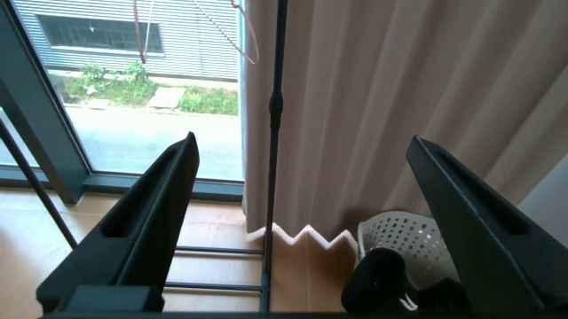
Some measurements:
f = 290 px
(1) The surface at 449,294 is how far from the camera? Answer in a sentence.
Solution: Relative to the camera, the surface at 449,294 sits at a depth of 89.8 cm.
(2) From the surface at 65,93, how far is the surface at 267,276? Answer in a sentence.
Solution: The segment joining the surface at 65,93 and the surface at 267,276 has a length of 116.5 cm.
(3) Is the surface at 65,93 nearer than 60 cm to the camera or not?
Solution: No.
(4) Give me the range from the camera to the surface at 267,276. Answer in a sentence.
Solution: From the lens, the surface at 267,276 is about 118.0 cm away.
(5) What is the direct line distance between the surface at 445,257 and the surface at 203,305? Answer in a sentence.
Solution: distance from the surface at 445,257 to the surface at 203,305 is roughly 92.6 cm
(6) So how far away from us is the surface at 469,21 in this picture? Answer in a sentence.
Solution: The surface at 469,21 is at a depth of 67.4 cm.
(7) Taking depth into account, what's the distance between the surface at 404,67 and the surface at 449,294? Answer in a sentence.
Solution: The estimated distance from the surface at 449,294 to the surface at 404,67 is 71.7 cm.
